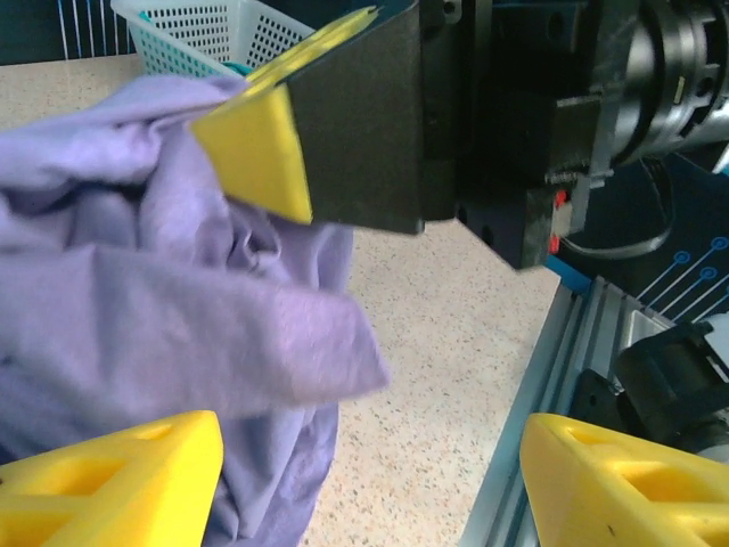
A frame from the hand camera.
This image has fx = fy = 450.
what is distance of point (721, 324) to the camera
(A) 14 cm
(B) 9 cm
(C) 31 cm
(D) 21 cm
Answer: C
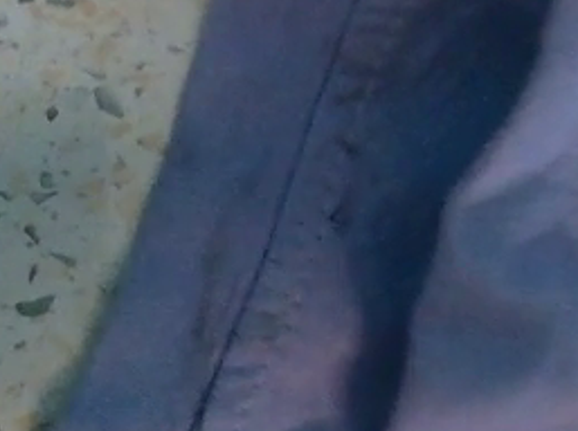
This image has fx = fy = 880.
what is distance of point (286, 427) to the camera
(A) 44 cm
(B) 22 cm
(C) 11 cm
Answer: C
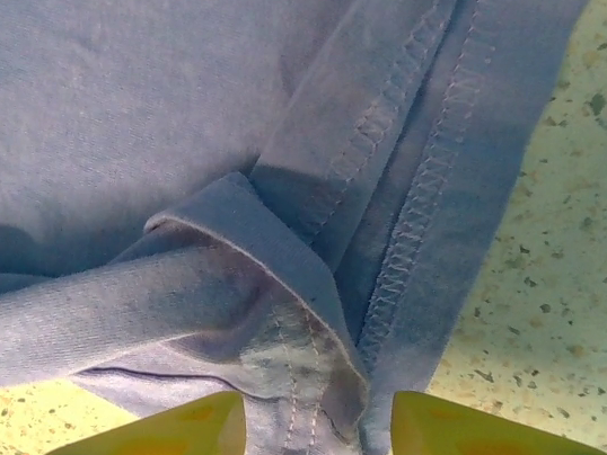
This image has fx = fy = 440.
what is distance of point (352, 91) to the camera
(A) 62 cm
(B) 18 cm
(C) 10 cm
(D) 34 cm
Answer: C
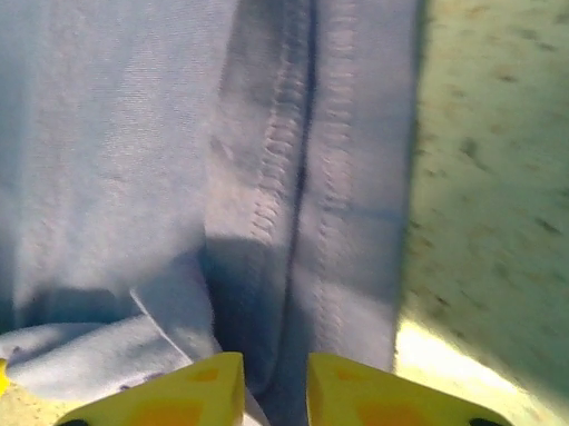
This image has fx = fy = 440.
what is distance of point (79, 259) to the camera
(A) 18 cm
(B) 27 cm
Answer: A
